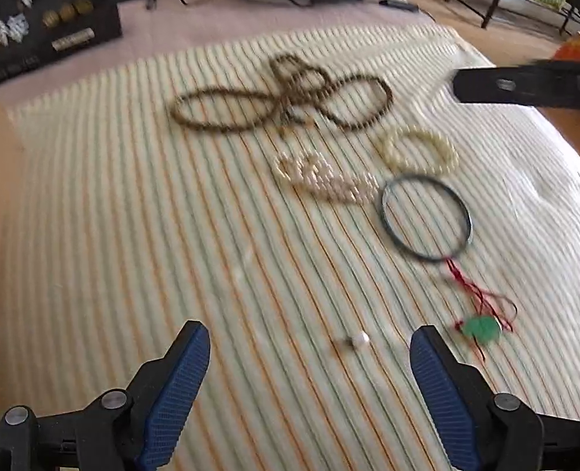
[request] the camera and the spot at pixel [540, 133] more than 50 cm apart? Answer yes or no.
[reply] no
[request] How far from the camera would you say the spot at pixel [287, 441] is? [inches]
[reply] About 5.8 in.
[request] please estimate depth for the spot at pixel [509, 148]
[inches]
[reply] About 11.5 in from the camera.
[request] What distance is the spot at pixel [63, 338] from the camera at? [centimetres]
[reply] The depth is 15.7 cm.
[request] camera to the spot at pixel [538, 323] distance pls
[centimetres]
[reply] 19.4 cm, roughly.
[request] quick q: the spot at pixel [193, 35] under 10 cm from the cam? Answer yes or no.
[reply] no
